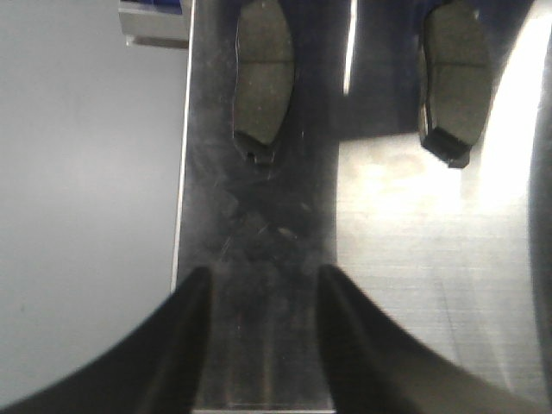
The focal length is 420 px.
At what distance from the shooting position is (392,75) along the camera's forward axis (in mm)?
270

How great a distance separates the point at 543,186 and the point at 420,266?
0.105 m

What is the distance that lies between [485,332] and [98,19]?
1232 mm

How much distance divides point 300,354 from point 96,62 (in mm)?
1112

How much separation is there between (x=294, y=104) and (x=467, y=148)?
10.1 cm

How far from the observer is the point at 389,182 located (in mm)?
274

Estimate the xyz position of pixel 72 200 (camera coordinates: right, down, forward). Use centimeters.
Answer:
(-45.8, 3.0, 102.1)

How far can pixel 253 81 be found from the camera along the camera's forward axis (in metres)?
0.249

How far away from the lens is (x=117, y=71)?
1.132 metres

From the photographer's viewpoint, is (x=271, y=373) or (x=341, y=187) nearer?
(x=271, y=373)

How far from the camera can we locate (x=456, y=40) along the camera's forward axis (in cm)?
26.0

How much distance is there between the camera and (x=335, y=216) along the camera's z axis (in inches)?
9.91

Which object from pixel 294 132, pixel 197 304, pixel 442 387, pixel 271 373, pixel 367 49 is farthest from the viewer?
pixel 367 49

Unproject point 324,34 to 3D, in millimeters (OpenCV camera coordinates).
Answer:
(38, -97, 271)

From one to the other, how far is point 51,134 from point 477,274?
3.505ft

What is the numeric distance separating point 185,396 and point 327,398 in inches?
7.20

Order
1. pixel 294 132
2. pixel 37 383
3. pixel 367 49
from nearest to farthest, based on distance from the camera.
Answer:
1. pixel 294 132
2. pixel 367 49
3. pixel 37 383

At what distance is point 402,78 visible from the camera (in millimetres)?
265

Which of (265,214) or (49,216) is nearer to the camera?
(265,214)

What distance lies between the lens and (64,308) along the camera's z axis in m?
0.956

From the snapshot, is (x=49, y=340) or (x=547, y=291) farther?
(x=49, y=340)

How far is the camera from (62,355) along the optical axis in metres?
0.963

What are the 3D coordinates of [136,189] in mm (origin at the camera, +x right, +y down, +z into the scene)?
(-312, 3, 1038)
